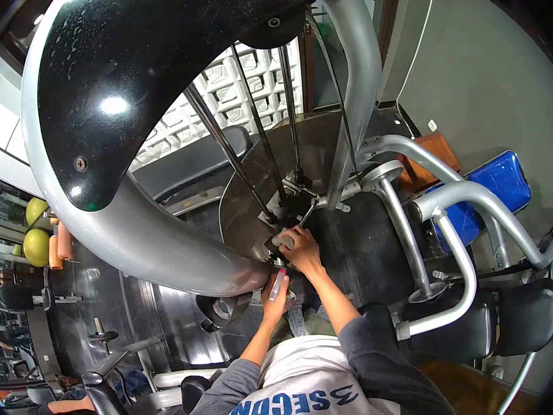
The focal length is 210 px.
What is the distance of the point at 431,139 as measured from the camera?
3.859 ft

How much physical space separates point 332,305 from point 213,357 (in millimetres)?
1284

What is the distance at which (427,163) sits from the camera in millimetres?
736

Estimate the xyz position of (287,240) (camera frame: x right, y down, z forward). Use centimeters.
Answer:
(2.9, 8.7, 56.7)

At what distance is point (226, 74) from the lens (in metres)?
1.066

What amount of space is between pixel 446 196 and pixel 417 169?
94.7 cm

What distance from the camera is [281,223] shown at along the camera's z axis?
87.9cm

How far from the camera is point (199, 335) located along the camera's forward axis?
1.248 metres

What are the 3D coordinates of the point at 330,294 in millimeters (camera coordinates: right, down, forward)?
(124, 195, 445)

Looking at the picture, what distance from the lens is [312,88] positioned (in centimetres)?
139.0

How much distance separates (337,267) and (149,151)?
64.05 inches

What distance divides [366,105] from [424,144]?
3.394ft

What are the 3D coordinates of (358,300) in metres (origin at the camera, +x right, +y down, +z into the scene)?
(0.537, 0.598, 1.211)

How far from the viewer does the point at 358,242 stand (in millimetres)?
1348

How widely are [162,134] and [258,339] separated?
1.464 meters

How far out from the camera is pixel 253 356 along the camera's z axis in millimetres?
387

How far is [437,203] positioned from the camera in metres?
0.355
